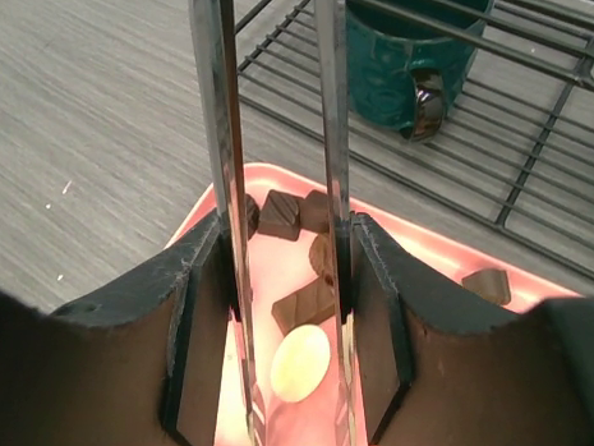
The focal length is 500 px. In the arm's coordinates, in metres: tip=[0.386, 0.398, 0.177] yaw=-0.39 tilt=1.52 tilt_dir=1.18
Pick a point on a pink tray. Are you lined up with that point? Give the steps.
Pink tray: pixel (300, 435)
Where the gripper would land, going straight down: (314, 363)
Offset right in the image ≈ -0.008 m
Offset up in the image ≈ -0.034 m
Image right, in the arm's axes = (cos(yaw), sin(yaw)) = (cos(-0.39), sin(-0.39)) = (0.925, -0.380)
Image up, in the arm's axes = (-sin(yaw), cos(yaw)) = (0.380, 0.925)
Move = offset right × image right + offset up × image up = -0.008 × (0.925, -0.380) + (-0.034) × (0.380, 0.925) = (-0.020, -0.028) m
New position = tip + move = (0.386, 0.398) + (-0.020, -0.028) = (0.366, 0.370) m
Length of the move = √((-0.020)² + (-0.028)²) = 0.034 m
Lined up (within 0.02 m)? 0.034 ≥ 0.02, so no
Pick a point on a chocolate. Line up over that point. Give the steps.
Chocolate: pixel (280, 211)
Where the gripper would land, going straight down: (314, 363)
Offset right in the image ≈ -0.019 m
Offset up in the image ≈ 0.086 m
Image right, in the arm's axes = (cos(yaw), sin(yaw)) = (cos(-0.39), sin(-0.39)) = (0.925, -0.380)
Image up, in the arm's axes = (-sin(yaw), cos(yaw)) = (0.380, 0.925)
Move = offset right × image right + offset up × image up = -0.019 × (0.925, -0.380) + 0.086 × (0.380, 0.925) = (0.015, 0.087) m
New position = tip + move = (0.386, 0.398) + (0.015, 0.087) = (0.401, 0.485) m
Length of the move = √(0.015² + 0.087²) = 0.088 m
Lined up before the move (within 0.02 m)? 0.088 ≥ 0.02, so no
